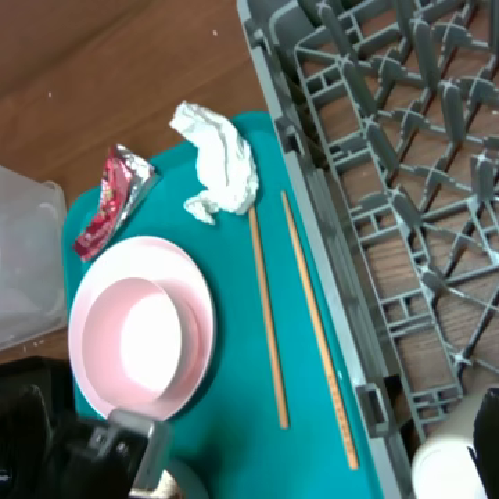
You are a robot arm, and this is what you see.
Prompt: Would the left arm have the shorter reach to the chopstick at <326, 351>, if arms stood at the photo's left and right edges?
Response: no

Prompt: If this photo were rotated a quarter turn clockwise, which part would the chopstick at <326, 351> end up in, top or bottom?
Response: bottom

